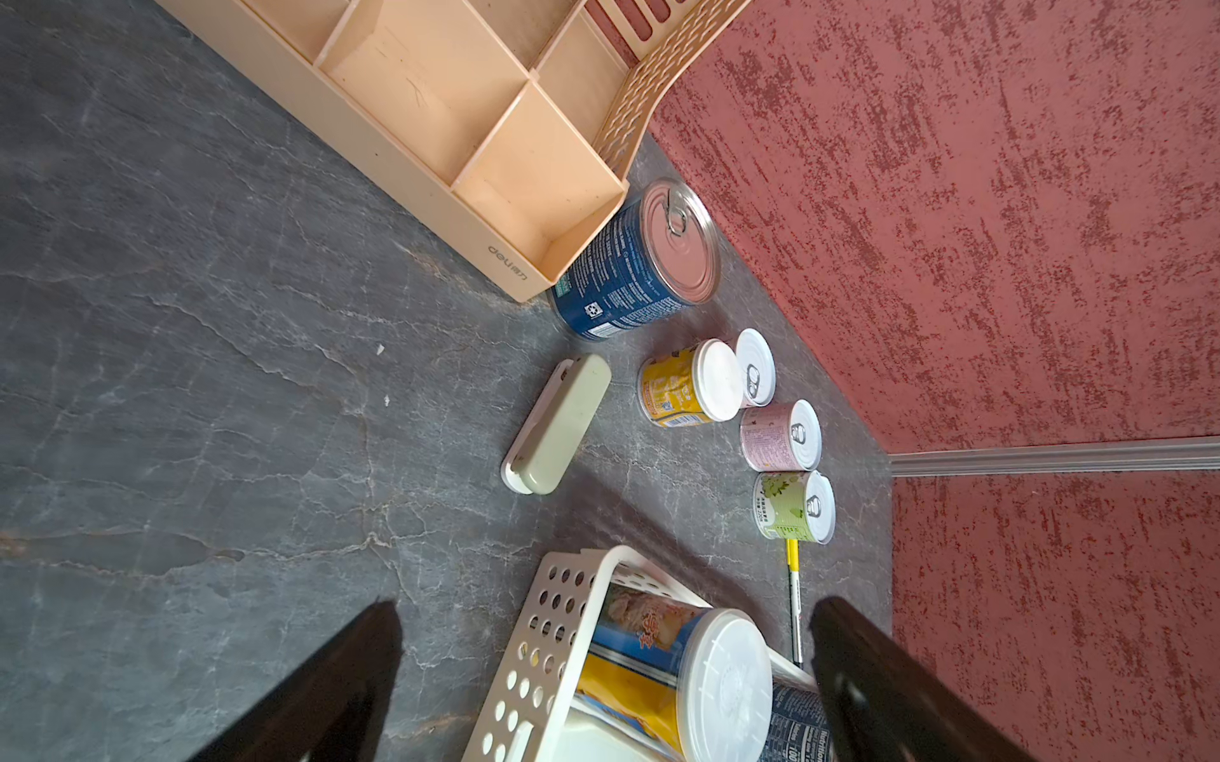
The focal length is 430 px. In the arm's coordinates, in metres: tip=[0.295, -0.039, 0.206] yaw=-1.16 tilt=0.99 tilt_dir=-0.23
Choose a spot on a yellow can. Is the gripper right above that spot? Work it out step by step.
Yellow can: pixel (692, 385)
Going straight down, the gripper lands at: (365, 549)
Error right in the image ≈ 0.214 m
Error up in the image ≈ 0.110 m
Image right, in the arm's axes = (cos(yaw), sin(yaw)) = (cos(-1.16), sin(-1.16)) = (0.399, -0.917)
Image up, in the arm's axes = (-sin(yaw), cos(yaw)) = (0.917, 0.399)
Move = error right × image right + error up × image up = 0.214 × (0.399, -0.917) + 0.110 × (0.917, 0.399) = (0.186, -0.152) m
New position = tip + move = (0.295, -0.039) + (0.186, -0.152) = (0.481, -0.191) m
Distance to move = √(0.186² + (-0.152)²) = 0.240 m
Lined up (within 0.02 m)? 0.240 ≥ 0.02, so no
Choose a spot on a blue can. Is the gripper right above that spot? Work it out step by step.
Blue can: pixel (645, 268)
Going straight down, the gripper lands at: (365, 549)
Error right in the image ≈ 0.115 m
Error up in the image ≈ 0.159 m
Image right, in the arm's axes = (cos(yaw), sin(yaw)) = (cos(-1.16), sin(-1.16)) = (0.399, -0.917)
Image up, in the arm's axes = (-sin(yaw), cos(yaw)) = (0.917, 0.399)
Move = error right × image right + error up × image up = 0.115 × (0.399, -0.917) + 0.159 × (0.917, 0.399) = (0.192, -0.042) m
New position = tip + move = (0.295, -0.039) + (0.192, -0.042) = (0.487, -0.081) m
Distance to move = √(0.192² + (-0.042)²) = 0.197 m
Lined up (within 0.02 m)? 0.197 ≥ 0.02, so no
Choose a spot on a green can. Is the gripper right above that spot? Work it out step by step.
Green can: pixel (794, 496)
Going straight down, the gripper lands at: (365, 549)
Error right in the image ≈ 0.411 m
Error up in the image ≈ 0.028 m
Image right, in the arm's axes = (cos(yaw), sin(yaw)) = (cos(-1.16), sin(-1.16)) = (0.399, -0.917)
Image up, in the arm's axes = (-sin(yaw), cos(yaw)) = (0.917, 0.399)
Move = error right × image right + error up × image up = 0.411 × (0.399, -0.917) + 0.028 × (0.917, 0.399) = (0.190, -0.366) m
New position = tip + move = (0.295, -0.039) + (0.190, -0.366) = (0.485, -0.405) m
Distance to move = √(0.190² + (-0.366)²) = 0.412 m
Lined up (within 0.02 m)? 0.412 ≥ 0.02, so no
